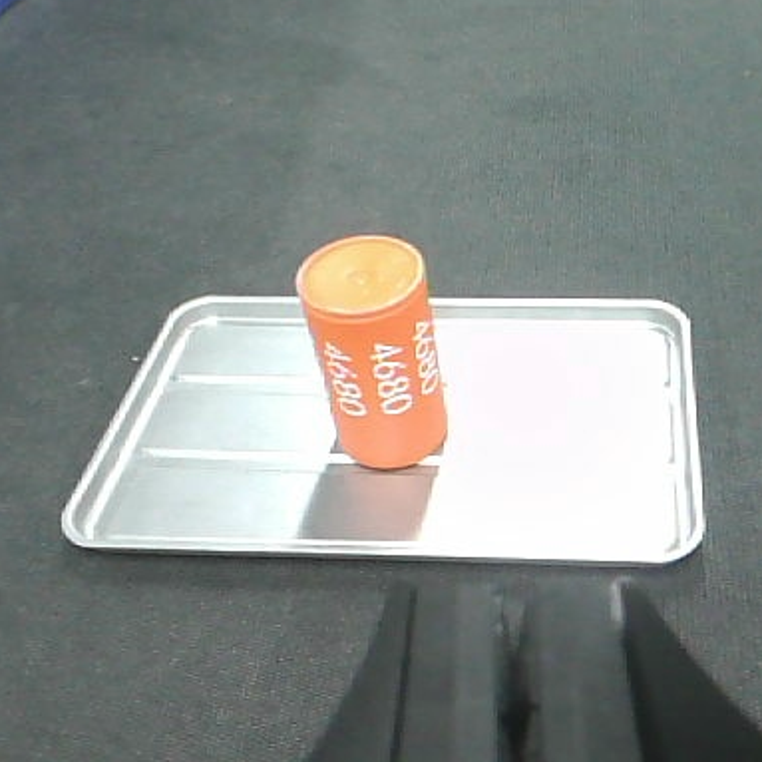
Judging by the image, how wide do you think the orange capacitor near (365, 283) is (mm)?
41 mm
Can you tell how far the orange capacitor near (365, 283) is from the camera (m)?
0.346 m
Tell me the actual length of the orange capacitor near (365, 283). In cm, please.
9.0 cm
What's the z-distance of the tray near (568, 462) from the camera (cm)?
38.7 cm
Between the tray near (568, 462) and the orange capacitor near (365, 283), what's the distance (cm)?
10.8 cm
